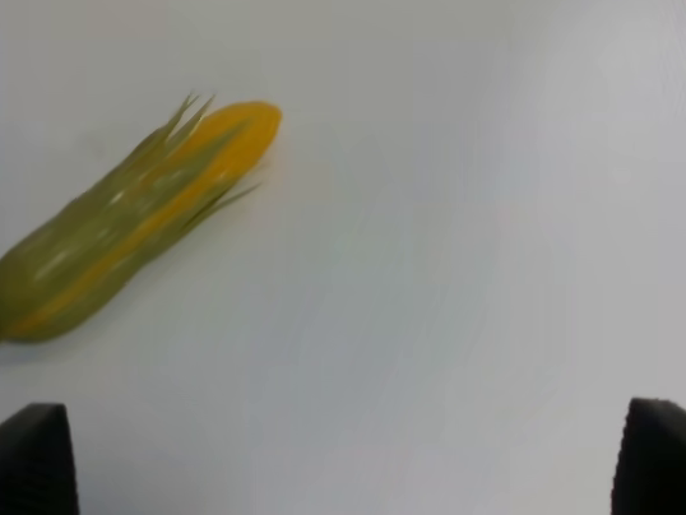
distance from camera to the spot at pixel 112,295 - 39.6 centimetres
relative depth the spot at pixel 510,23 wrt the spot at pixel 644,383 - 11.6 centimetres
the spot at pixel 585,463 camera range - 38.3 centimetres
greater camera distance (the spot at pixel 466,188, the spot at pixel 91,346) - The spot at pixel 466,188
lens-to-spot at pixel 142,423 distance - 37.8 centimetres
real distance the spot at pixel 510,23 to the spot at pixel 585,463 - 29.1 centimetres
